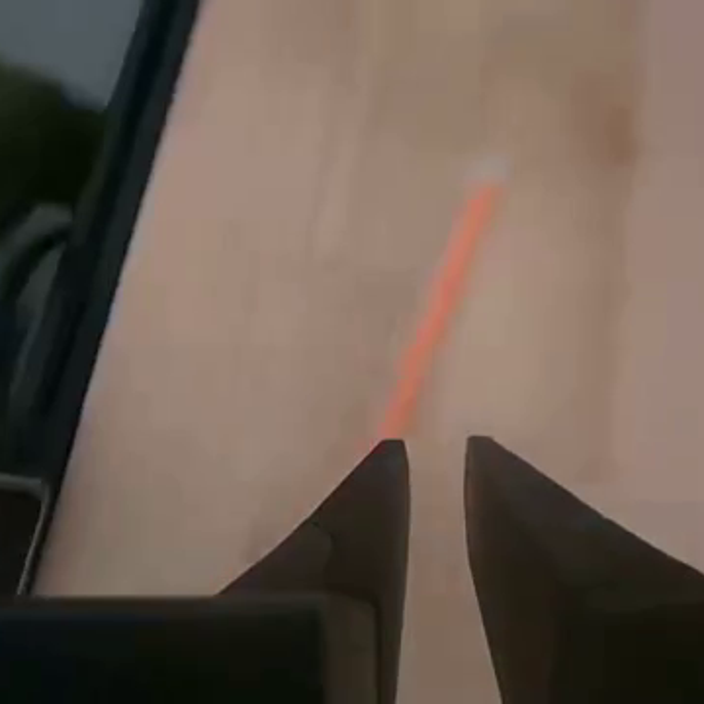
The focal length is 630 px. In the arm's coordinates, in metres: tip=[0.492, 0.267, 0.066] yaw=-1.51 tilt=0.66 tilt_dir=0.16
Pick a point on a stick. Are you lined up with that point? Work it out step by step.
Stick: at (435, 315)
Where the gripper would land if lowered vertically: (437, 493)
Gap right in the picture ≈ 0.001 m
Gap up in the picture ≈ 0.051 m
Picture right, in the arm's axes = (cos(yaw), sin(yaw)) = (cos(-1.51), sin(-1.51)) = (0.061, -0.998)
Picture up, in the arm's axes = (-sin(yaw), cos(yaw)) = (0.998, 0.061)
Move = gap right · picture right + gap up · picture up = 0.001 · (0.061, -0.998) + 0.051 · (0.998, 0.061) = (0.051, 0.002) m
Goal = tip + move = (0.492, 0.267) + (0.051, 0.002) = (0.543, 0.269) m
Length of the move = √(0.051² + 0.002²) = 0.051 m
Lined up (within 0.02 m)? 0.051 ≥ 0.02, so no
